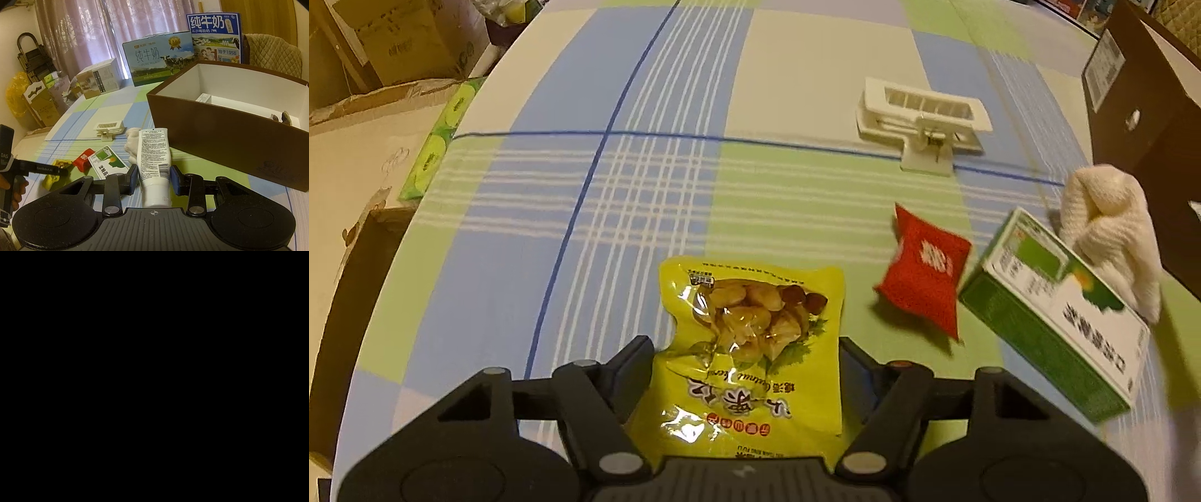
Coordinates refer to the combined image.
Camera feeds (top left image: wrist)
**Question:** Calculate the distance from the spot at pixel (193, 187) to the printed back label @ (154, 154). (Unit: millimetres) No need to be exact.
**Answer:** Roughly 73mm.

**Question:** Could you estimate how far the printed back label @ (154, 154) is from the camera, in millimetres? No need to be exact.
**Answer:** Estimated at 147mm.

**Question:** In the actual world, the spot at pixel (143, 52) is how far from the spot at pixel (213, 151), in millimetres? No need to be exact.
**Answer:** Estimated: 461mm.

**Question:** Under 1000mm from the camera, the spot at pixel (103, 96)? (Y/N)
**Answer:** Y

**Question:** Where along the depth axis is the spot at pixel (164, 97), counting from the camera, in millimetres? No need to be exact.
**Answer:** Estimated at 222mm.

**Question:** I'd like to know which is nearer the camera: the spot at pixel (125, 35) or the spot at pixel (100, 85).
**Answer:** Should be the spot at pixel (100, 85).

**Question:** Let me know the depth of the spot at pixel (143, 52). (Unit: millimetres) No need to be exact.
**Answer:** About 500mm from the camera.

